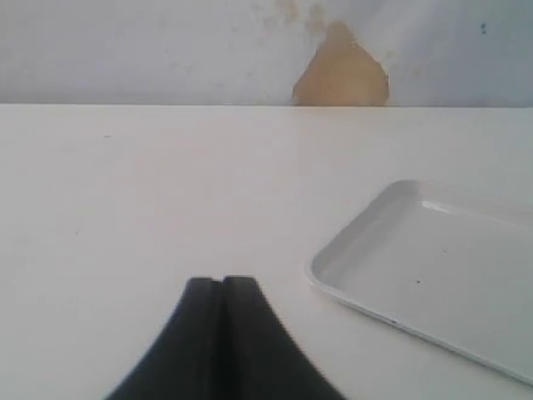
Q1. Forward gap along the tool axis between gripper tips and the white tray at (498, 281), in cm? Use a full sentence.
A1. The fingertips would draw level with the white tray at (498, 281) after a forward move of 26.2 centimetres.

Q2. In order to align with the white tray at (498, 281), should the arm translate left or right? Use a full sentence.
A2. Measured against the claw, the white tray at (498, 281) lies right.

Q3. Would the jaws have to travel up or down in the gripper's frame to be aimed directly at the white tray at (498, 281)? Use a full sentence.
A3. In the gripper's own frame, the vertical direction toward the white tray at (498, 281) is down.

